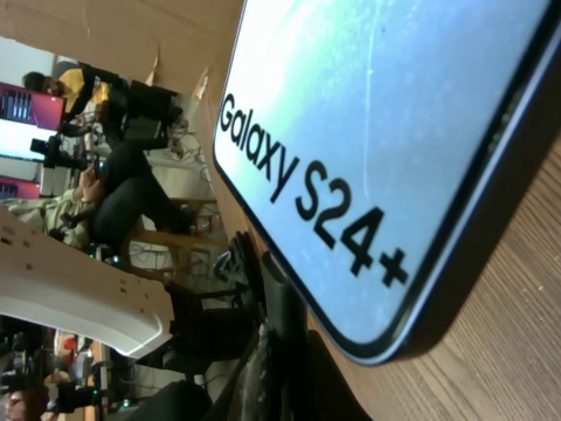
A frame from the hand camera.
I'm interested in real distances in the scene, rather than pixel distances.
line length pixel (x=112, y=183) to pixel (x=37, y=90): 1.39 m
pixel (x=37, y=90) camera range: 2.84 m
pixel (x=184, y=308) to pixel (x=319, y=356) dist: 0.38 m
true distance pixel (x=202, y=243) to pixel (x=152, y=199): 0.38 m
pixel (x=181, y=178) depth estimate: 3.07 m
additional distance pixel (x=112, y=183) beyond pixel (x=184, y=308): 1.63 m
extra depth of pixel (x=152, y=199) over pixel (x=319, y=356): 1.88 m
